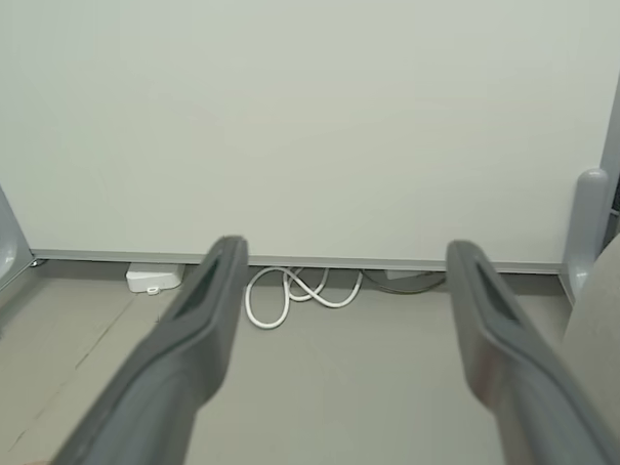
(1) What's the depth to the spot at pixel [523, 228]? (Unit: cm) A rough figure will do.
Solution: That's 72 cm.
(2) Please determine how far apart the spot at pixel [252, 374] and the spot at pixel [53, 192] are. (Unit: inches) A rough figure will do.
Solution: ~18 in
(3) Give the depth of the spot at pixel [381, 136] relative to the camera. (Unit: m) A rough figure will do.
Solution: Depth: 0.69 m.
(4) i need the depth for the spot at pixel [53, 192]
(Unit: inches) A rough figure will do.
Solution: The depth is 34 in.
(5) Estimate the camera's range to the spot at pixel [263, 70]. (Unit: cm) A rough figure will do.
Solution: 67 cm, roughly.
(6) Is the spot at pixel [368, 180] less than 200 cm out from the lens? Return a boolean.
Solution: true
